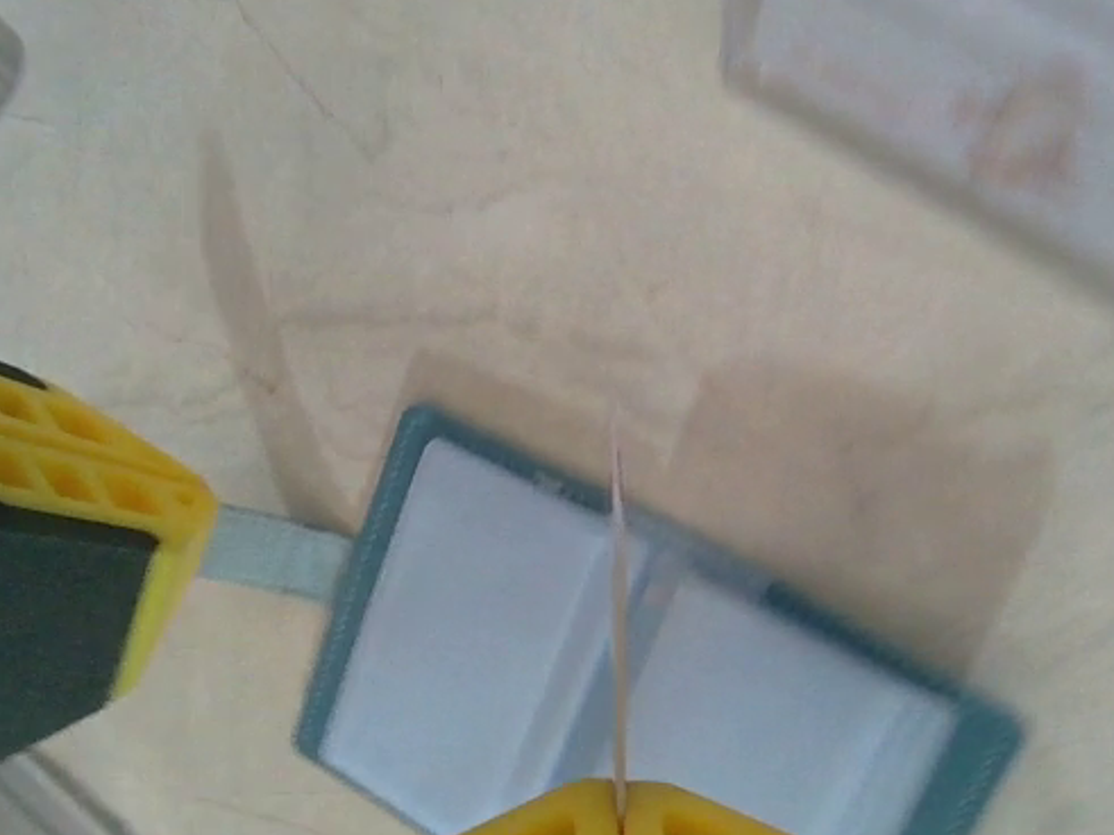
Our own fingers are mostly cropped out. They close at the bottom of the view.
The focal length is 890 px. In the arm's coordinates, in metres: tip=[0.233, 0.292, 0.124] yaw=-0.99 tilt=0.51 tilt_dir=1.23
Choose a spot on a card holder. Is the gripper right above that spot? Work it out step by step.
Card holder: at (470, 631)
Spot straight below the gripper: (766, 638)
Gap right in the image ≈ -0.073 m
Gap up in the image ≈ -0.004 m
Image right, in the arm's axes = (cos(yaw), sin(yaw)) = (cos(-0.99), sin(-0.99)) = (0.549, -0.836)
Image up, in the arm's axes = (-sin(yaw), cos(yaw)) = (0.836, 0.549)
Move = gap right · image right + gap up · image up = -0.073 · (0.549, -0.836) + (-0.004) · (0.836, 0.549) = (-0.043, 0.059) m
Target = tip + move = (0.233, 0.292) + (-0.043, 0.059) = (0.190, 0.351) m
Length of the move = √((-0.043)² + 0.059²) = 0.073 m
Lined up (within 0.02 m)? 0.073 ≥ 0.02, so no
